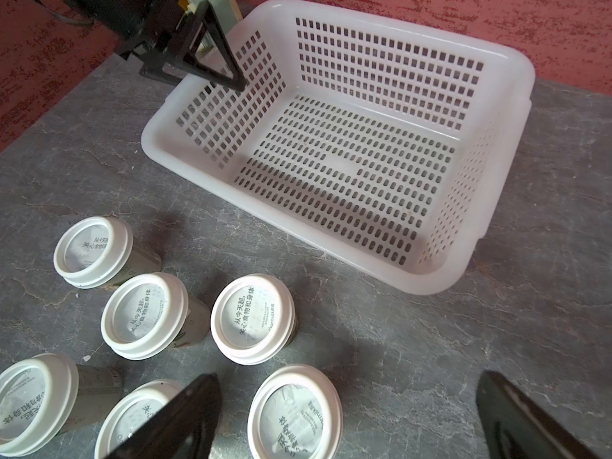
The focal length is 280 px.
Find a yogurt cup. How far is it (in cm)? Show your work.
Pixel: (49, 396)
Edges: (26, 359), (60, 434)
Size in the image = √((60 − 26)² + (434 − 359)²) = 82 px
True size ≈ 6.6 cm
Depth = focal length × true size ÷ size in the image = 280 × 6.6 ÷ 82 = 22.5 cm
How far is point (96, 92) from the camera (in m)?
0.505
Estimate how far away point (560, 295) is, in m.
0.285
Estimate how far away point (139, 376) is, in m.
0.301
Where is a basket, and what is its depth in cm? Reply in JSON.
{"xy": [361, 146], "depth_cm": 37.9}
